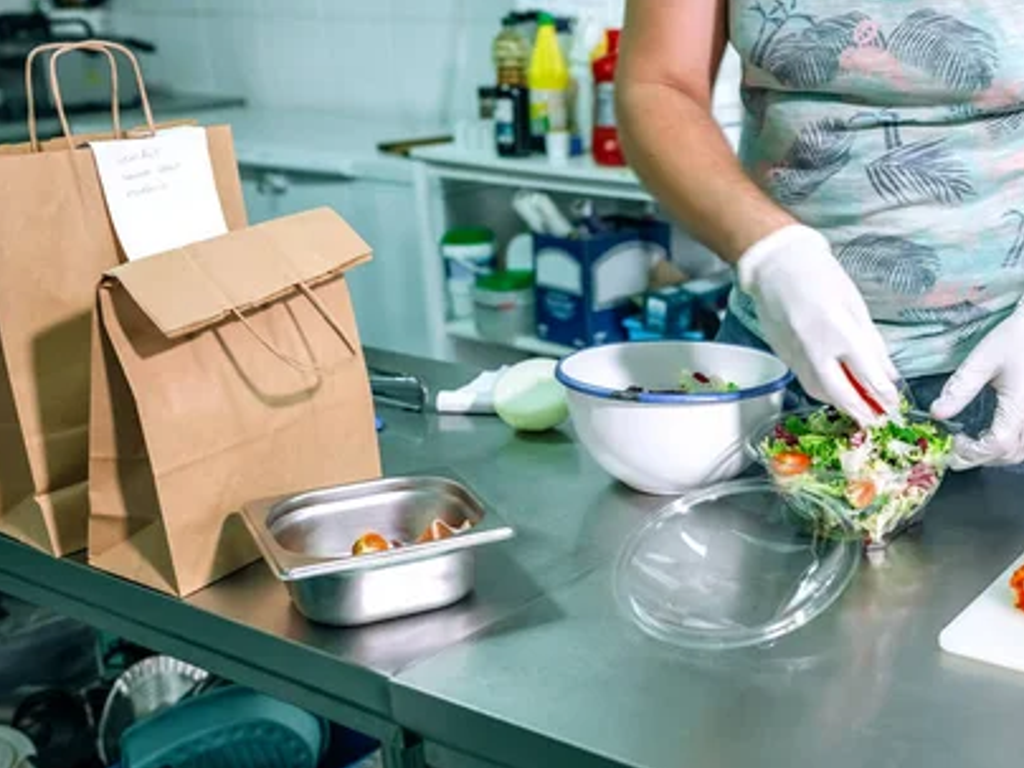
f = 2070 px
### Before I do anything, I need to know how wide the brown paper bag at (224,396) is.
0.23 m

